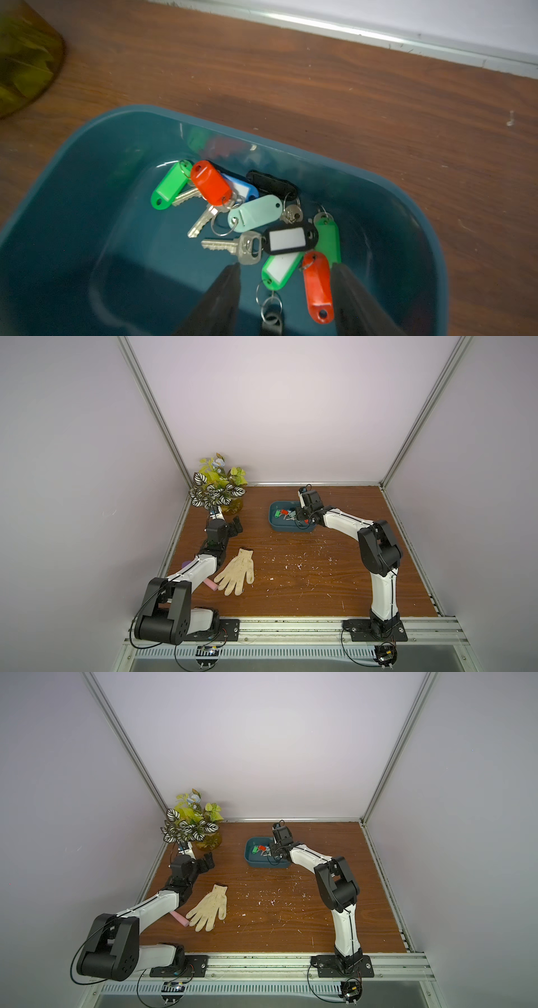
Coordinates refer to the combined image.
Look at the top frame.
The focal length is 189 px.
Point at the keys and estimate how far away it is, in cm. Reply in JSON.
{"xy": [246, 250], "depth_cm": 16.9}
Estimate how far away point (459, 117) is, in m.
0.217
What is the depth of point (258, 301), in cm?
15.8
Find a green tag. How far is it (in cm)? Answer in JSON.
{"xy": [280, 269], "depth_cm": 16.1}
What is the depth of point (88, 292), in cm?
15.1
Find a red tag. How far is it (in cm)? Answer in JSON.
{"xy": [317, 286], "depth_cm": 15.3}
